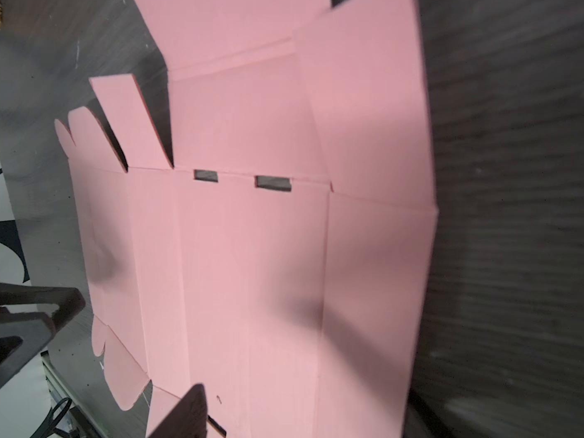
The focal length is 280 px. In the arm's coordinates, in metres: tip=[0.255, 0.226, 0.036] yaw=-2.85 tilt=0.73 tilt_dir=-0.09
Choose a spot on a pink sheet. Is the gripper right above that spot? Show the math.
Pink sheet: at (257, 291)
Spot straight below the gripper: (325, 371)
Offset right in the image ≈ -0.034 m
Offset up in the image ≈ 0.023 m
Image right, in the arm's axes = (cos(yaw), sin(yaw)) = (cos(-2.85), sin(-2.85)) = (-0.958, -0.287)
Image up, in the arm's axes = (-sin(yaw), cos(yaw)) = (0.287, -0.958)
Move = offset right × image right + offset up × image up = -0.034 × (-0.958, -0.287) + 0.023 × (0.287, -0.958) = (0.039, -0.012) m
Target = tip + move = (0.255, 0.226) + (0.039, -0.012) = (0.294, 0.214) m
Length of the move = √(0.039² + (-0.012)²) = 0.041 m
Lined up (within 0.02 m)? 0.041 ≥ 0.02, so no
